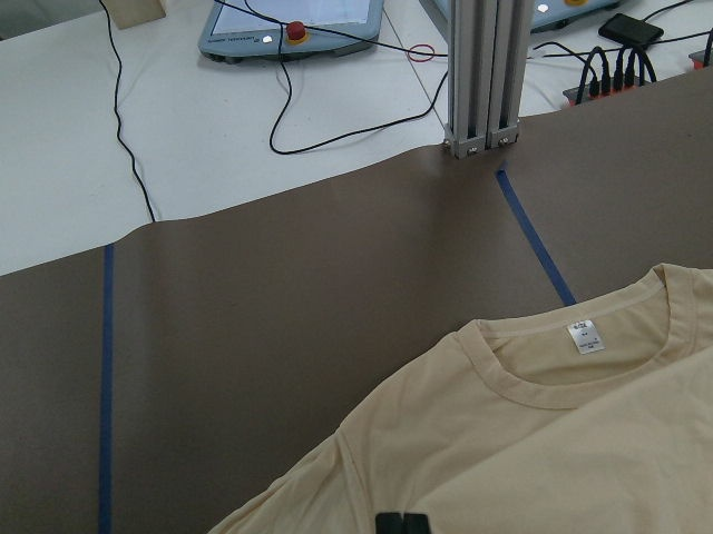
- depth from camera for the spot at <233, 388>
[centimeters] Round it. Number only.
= 43
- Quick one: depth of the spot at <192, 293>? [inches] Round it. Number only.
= 19
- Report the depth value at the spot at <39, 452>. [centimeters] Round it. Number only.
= 42
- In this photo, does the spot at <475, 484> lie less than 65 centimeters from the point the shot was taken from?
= yes
